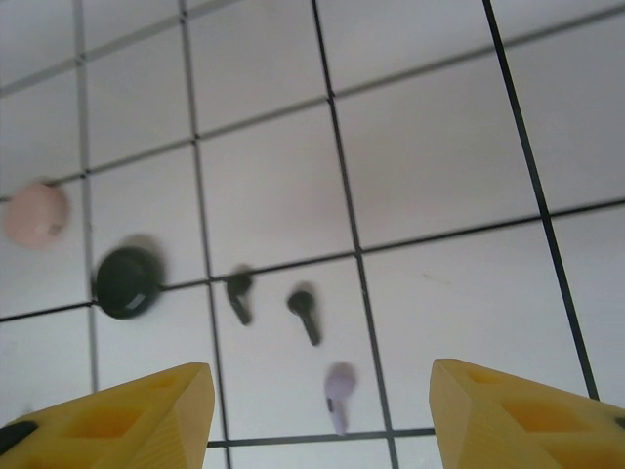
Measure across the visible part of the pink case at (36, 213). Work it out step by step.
Actual size: about 4.8 cm
Opposite edges: (26, 246), (46, 185)
Size in pixels = sqrt((46 - 26)^2 + (246 - 185)^2) = 64 px
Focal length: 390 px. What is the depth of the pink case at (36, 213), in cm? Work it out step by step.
Depth = focal length * actual size / size in pixels = 390 * 4.8 / 64 = 29.2 cm
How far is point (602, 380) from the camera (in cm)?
18.2
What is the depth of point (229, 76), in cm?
26.9
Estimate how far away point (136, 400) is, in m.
0.071
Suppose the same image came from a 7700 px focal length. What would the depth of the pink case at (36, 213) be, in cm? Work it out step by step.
Depth = focal length * actual size / size in pixels = 7700 * 4.8 / 64 = 577.5 cm
